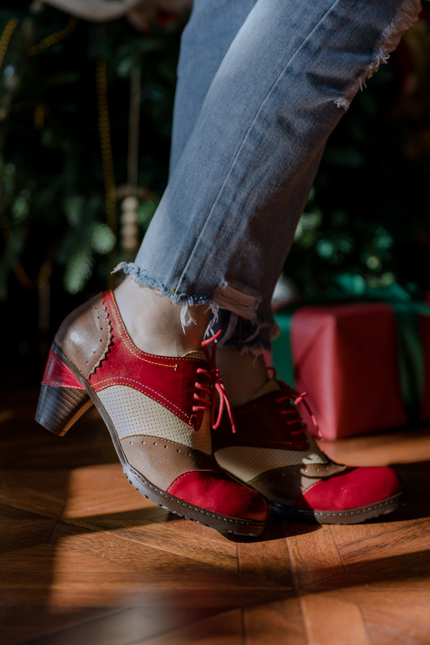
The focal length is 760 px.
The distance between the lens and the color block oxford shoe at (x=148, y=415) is 25.3 in.
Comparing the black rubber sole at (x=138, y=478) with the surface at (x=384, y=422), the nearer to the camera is the black rubber sole at (x=138, y=478).
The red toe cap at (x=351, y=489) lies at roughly 26.1 in from the camera.
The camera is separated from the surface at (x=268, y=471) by 27.4 in.
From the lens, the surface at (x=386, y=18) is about 24.1 in away.
